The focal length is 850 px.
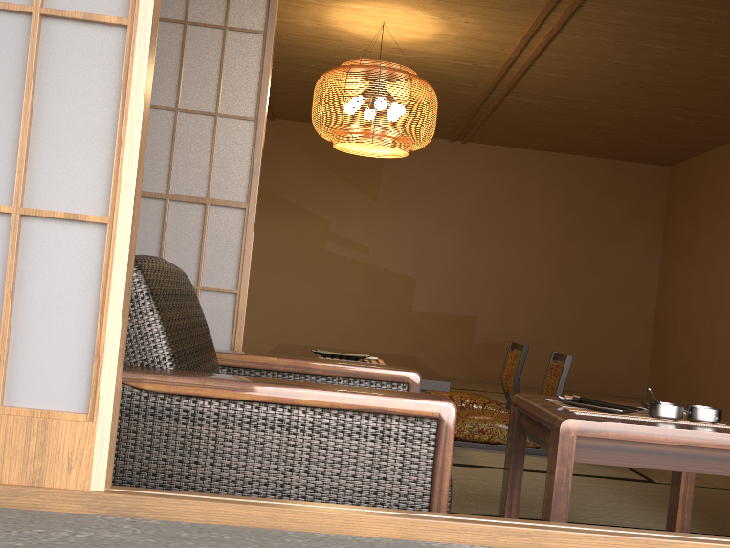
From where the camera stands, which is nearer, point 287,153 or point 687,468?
point 687,468

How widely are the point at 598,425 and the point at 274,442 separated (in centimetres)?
73

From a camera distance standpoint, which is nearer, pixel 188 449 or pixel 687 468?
pixel 188 449

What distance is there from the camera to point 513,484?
2.34m

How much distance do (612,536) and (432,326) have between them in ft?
25.0

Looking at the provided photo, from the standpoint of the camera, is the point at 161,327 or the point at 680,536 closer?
the point at 680,536

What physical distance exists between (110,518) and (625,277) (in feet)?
27.4

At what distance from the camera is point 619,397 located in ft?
28.8

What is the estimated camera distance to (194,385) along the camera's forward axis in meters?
1.73

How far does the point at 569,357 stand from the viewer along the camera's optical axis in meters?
4.45

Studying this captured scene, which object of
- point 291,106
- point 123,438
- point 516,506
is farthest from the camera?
point 291,106

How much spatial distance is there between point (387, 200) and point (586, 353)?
2651mm

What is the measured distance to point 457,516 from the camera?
1269 millimetres

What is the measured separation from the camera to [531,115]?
7465mm

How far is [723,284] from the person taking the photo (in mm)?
7396

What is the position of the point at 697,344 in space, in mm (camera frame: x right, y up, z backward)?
(3119, -657, -7778)

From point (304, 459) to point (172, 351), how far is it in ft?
1.28

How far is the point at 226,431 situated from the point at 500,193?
7496 mm

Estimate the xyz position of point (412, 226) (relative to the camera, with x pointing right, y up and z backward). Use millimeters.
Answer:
(502, 493, -8886)

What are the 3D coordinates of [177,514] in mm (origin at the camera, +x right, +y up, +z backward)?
(-270, -347, -1222)

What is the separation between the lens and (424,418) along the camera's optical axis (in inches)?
68.9

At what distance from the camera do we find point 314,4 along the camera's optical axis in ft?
17.4

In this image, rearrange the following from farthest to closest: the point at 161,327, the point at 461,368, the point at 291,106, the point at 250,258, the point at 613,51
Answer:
the point at 461,368 → the point at 291,106 → the point at 613,51 → the point at 250,258 → the point at 161,327
